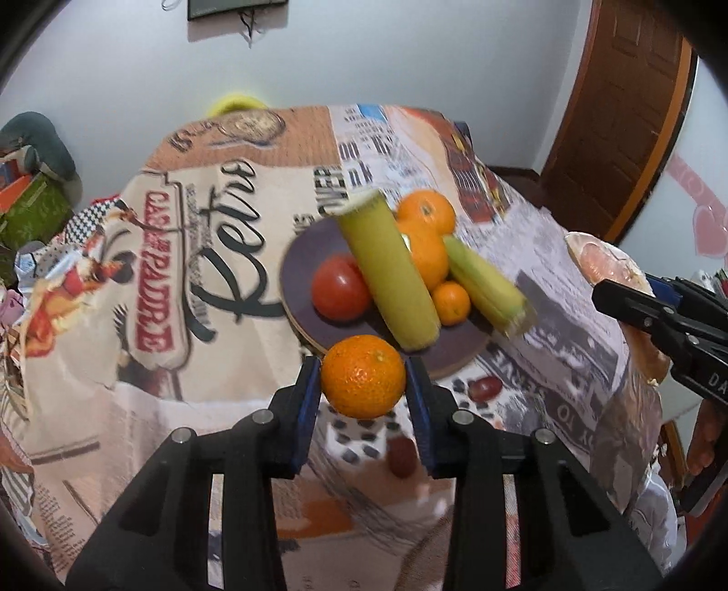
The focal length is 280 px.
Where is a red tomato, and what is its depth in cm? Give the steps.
Position in the image: (340, 287)
Edges: (324, 260), (352, 321)
Size in pixels = sqrt((352 - 324)^2 + (321 - 260)^2) = 67 px
Physical size: about 4.9 cm
Distance from the camera = focal length * physical size / size in pixels = 280 * 4.9 / 67 = 20.5 cm
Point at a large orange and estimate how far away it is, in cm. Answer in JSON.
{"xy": [425, 211], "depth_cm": 25.4}
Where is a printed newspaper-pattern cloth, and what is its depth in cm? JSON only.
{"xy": [218, 272], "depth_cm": 23.6}
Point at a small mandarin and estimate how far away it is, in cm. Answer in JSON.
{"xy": [450, 302], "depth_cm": 21.4}
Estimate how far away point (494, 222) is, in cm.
33.8
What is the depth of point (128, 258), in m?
0.215
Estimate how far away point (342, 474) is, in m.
0.146
